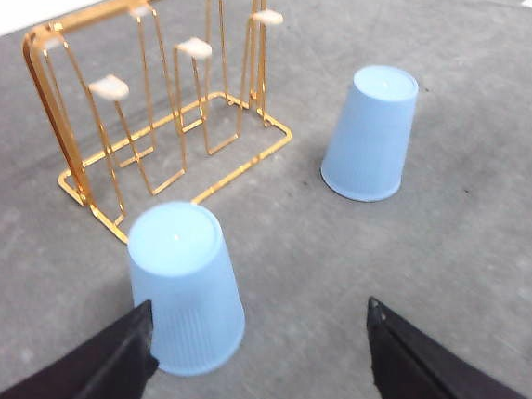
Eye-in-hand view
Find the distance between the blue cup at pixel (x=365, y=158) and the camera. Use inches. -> It's 15.7 inches away.
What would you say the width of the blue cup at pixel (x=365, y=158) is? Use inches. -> Maybe 2.6 inches.
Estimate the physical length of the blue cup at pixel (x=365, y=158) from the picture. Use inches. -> It's about 5.0 inches long.
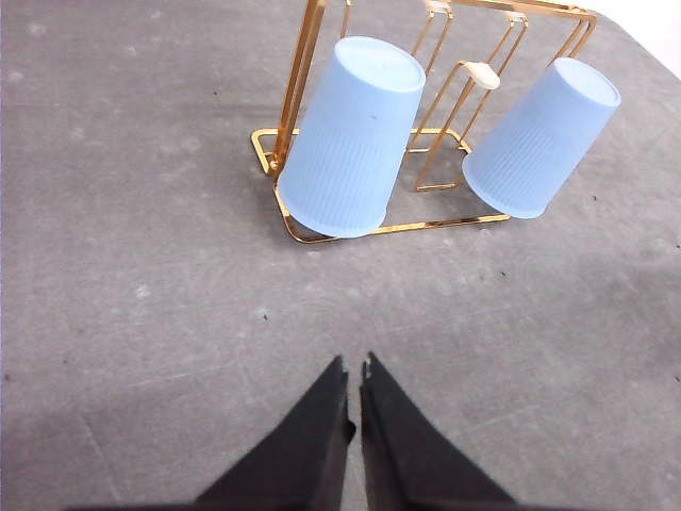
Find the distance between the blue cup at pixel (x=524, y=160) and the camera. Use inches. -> It's 15.0 inches away.
